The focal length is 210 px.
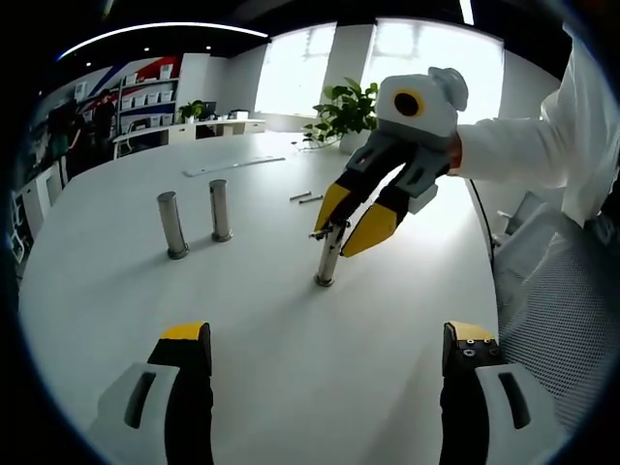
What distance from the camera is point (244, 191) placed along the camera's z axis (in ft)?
1.085

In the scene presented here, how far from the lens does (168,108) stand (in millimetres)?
2951

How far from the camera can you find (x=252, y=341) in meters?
0.124

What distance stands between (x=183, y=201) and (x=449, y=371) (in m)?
0.359

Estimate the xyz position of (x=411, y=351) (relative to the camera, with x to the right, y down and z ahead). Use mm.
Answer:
(71, 91, 135)

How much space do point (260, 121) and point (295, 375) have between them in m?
3.508

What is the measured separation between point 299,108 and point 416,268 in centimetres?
350.7

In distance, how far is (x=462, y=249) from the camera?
29.9 cm

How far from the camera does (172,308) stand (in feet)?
0.410

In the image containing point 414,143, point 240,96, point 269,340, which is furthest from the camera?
point 240,96

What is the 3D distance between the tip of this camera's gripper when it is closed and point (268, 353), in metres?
0.045

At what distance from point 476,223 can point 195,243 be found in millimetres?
611

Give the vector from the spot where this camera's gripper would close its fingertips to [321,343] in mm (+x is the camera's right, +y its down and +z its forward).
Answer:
(-5, 18, 19)

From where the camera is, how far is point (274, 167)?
0.478m

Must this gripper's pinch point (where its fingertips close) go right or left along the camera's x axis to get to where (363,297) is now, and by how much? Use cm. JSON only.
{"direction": "right", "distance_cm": 3.4}

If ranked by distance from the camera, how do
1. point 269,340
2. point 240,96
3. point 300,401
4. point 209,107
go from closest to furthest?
point 300,401
point 269,340
point 209,107
point 240,96

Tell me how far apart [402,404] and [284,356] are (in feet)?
0.293

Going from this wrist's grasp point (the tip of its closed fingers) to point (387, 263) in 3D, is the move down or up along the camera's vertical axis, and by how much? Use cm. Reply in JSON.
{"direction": "up", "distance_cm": 2.8}

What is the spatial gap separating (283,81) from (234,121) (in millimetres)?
1206

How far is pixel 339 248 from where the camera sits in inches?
6.52

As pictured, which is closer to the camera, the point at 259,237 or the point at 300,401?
the point at 300,401

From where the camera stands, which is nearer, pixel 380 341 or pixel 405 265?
pixel 380 341

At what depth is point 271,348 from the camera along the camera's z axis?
12.3 cm

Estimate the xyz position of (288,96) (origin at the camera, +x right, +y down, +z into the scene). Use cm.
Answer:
(-60.8, -247.1, 296.7)

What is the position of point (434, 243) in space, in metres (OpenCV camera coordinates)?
(0.178, 0.010, 0.294)

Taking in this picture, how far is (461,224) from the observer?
40.5cm

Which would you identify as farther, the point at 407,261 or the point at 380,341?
the point at 407,261
